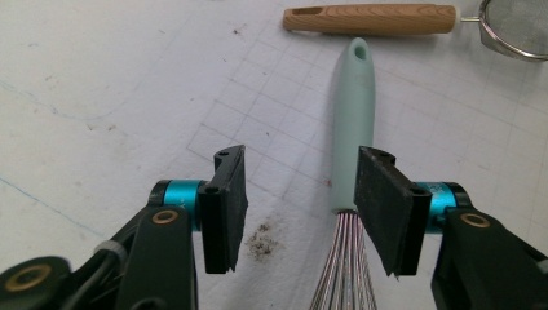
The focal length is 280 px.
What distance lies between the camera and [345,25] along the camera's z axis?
0.659ft

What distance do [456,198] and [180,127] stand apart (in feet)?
0.538

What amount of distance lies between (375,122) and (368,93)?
0.069 ft

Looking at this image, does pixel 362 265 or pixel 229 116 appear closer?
pixel 362 265

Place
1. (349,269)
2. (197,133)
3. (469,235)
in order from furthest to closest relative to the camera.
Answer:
(197,133)
(349,269)
(469,235)

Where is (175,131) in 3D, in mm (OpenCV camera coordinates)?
(-67, -16, 190)

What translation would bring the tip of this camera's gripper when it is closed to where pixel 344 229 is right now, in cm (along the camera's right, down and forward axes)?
(3.1, 3.6, 5.0)

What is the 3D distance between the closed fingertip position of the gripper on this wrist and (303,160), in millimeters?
71

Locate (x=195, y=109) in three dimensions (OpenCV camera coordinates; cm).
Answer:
(-5.4, -3.2, 19.5)

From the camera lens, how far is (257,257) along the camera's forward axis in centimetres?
16.5

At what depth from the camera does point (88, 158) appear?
18.3cm

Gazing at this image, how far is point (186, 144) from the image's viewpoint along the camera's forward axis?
18.7 centimetres

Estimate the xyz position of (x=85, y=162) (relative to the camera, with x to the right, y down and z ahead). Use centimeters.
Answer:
(-12.3, 0.5, 18.3)

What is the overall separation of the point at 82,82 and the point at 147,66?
1.88 inches

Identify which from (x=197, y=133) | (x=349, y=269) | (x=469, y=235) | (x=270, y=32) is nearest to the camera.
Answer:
(x=469, y=235)

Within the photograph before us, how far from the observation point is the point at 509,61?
210 mm

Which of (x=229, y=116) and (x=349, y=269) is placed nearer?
(x=349, y=269)

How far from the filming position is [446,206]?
0.249ft

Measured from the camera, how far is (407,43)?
0.215 metres

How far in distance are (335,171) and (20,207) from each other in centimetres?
19.7

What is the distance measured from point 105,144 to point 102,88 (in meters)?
0.044

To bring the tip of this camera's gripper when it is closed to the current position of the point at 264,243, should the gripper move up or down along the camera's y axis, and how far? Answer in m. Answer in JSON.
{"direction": "down", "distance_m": 0.046}

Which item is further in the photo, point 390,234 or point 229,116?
point 229,116

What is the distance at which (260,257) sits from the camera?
165mm

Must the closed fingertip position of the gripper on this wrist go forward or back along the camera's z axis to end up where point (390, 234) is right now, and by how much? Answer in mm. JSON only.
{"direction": "back", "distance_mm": 35}

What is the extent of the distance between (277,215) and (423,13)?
0.555 feet

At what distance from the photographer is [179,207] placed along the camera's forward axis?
7.4 cm
